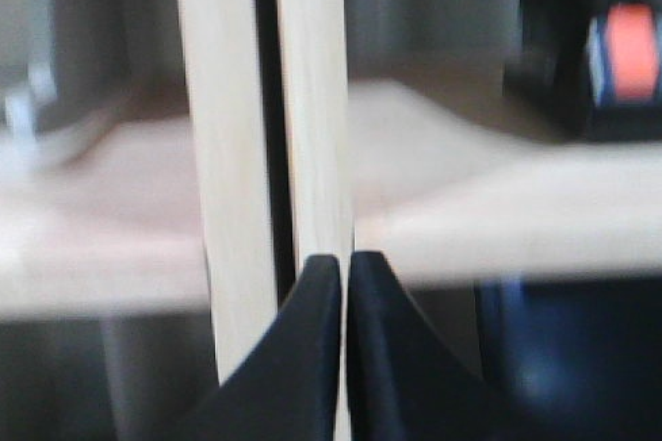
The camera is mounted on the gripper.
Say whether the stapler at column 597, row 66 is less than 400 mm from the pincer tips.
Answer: Yes
